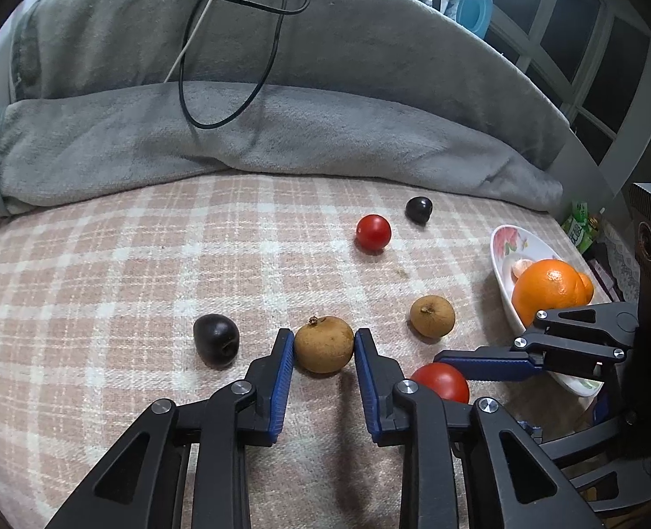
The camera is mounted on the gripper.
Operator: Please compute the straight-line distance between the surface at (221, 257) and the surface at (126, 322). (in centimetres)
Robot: 6.9cm
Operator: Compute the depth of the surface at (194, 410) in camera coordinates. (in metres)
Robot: 0.070m
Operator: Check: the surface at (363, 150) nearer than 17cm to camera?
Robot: no
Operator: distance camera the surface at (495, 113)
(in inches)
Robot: 10.7in
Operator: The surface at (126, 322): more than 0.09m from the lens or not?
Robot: yes
